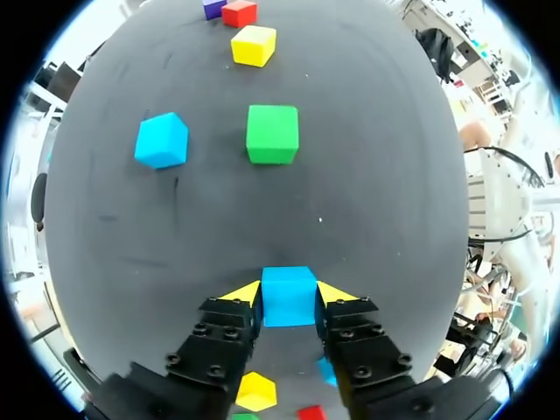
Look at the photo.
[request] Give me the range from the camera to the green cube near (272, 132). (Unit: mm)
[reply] 99 mm
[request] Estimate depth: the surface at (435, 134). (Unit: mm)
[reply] 151 mm
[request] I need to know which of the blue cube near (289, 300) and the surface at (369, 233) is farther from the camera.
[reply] The surface at (369, 233)
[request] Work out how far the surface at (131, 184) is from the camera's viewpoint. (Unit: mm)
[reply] 116 mm
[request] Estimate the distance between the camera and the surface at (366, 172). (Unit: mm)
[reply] 138 mm
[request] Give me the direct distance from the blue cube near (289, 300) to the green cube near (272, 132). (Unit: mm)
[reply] 96 mm
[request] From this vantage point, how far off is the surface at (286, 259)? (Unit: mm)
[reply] 130 mm
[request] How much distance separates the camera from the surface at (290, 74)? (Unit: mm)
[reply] 132 mm
